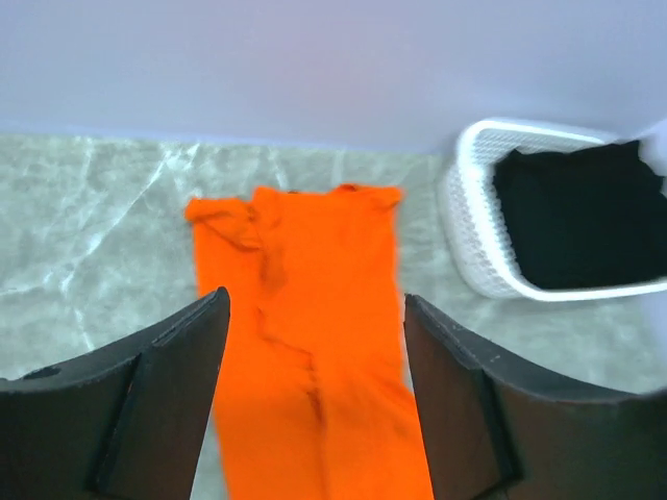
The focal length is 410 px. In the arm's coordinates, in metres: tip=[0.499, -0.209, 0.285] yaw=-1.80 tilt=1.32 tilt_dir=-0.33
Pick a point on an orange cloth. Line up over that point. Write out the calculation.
Orange cloth: pixel (316, 410)
Where the gripper would land: (217, 378)
Error right in the image: about 0.097 m
Error up in the image: about -0.025 m
Image right, in the arm's axes = (cos(yaw), sin(yaw)) = (cos(-1.80), sin(-1.80)) = (-0.227, -0.974)
Image up, in the arm's axes = (-sin(yaw), cos(yaw)) = (0.974, -0.227)
Move = error right * image right + error up * image up = 0.097 * (-0.227, -0.974) + (-0.025) * (0.974, -0.227) = (-0.046, -0.089) m
Target = tip + move = (0.499, -0.209) + (-0.046, -0.089) = (0.453, -0.298) m
Length of the move = sqrt((-0.046)^2 + (-0.089)^2) = 0.100 m
Lined up already (within 0.02 m)? 0.100 >= 0.02, so no
